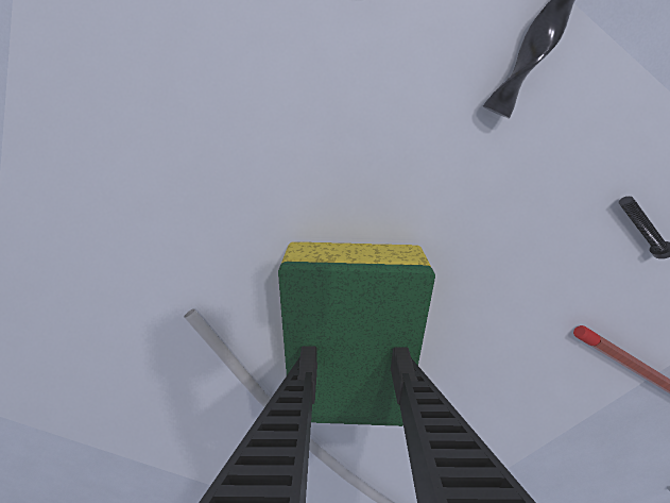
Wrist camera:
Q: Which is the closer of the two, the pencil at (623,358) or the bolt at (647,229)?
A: Pretty sure it's the bolt.
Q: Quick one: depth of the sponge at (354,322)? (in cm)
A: It's roughly 13.3 cm from the lens.
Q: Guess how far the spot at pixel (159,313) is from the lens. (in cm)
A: Roughly 16.8 cm from the viewpoint.
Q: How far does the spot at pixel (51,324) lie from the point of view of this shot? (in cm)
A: It's about 17.4 cm away.
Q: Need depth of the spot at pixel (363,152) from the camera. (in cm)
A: 12.6 cm or so.
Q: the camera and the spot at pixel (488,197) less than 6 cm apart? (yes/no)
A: no
